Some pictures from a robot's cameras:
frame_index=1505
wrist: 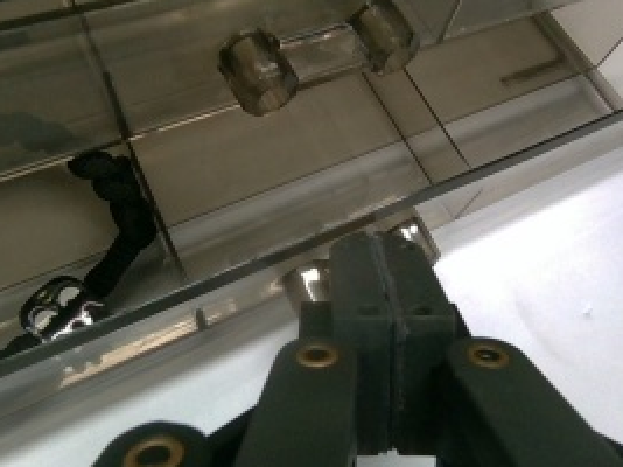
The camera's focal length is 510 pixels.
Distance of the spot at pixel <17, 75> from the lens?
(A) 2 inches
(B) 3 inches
B
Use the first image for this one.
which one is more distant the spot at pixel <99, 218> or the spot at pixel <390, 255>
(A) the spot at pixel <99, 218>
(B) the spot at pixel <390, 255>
A
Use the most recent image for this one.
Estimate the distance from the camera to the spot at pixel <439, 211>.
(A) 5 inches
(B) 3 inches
A
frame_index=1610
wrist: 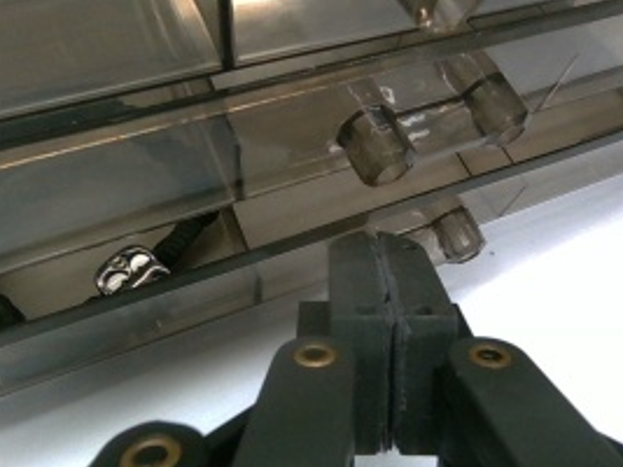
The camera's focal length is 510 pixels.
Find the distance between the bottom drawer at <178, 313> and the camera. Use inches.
4 inches
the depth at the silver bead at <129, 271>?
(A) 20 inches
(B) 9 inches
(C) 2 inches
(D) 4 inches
D
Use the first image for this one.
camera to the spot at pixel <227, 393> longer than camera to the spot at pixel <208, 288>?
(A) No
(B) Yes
B
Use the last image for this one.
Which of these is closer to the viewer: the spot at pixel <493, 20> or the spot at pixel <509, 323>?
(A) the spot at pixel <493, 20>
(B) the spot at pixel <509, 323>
A
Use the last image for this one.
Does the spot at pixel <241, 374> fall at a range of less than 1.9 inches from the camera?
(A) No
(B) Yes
A
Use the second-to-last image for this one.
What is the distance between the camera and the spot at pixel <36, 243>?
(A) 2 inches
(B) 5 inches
B
